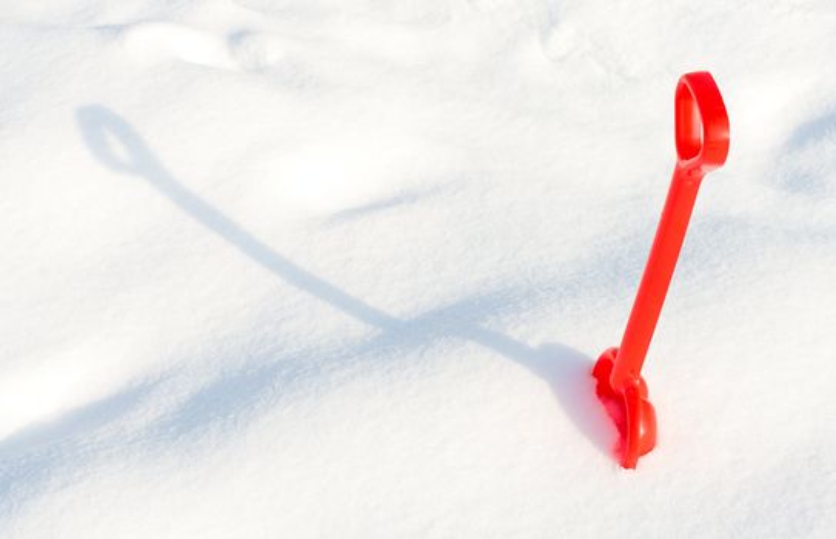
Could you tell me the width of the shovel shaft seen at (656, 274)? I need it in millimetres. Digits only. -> 30
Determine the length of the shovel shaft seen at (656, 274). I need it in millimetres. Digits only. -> 273
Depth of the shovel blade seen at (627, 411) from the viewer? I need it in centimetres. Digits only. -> 199.4
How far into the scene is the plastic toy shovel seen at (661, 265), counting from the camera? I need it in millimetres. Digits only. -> 1909
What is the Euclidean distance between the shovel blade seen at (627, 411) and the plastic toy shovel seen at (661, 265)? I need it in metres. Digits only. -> 0.199
